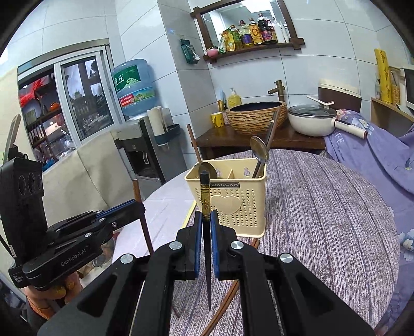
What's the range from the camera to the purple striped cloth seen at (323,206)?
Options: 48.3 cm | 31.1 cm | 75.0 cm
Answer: 31.1 cm
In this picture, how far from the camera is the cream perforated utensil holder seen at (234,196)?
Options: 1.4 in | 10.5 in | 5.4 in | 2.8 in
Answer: 10.5 in
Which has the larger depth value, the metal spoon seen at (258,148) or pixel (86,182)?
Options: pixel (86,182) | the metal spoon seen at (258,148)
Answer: pixel (86,182)
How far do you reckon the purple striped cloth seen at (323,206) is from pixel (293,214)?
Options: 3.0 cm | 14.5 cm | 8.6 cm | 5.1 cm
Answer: 8.6 cm
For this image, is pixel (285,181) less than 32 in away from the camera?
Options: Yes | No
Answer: Yes
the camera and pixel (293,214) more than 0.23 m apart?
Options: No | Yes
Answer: Yes
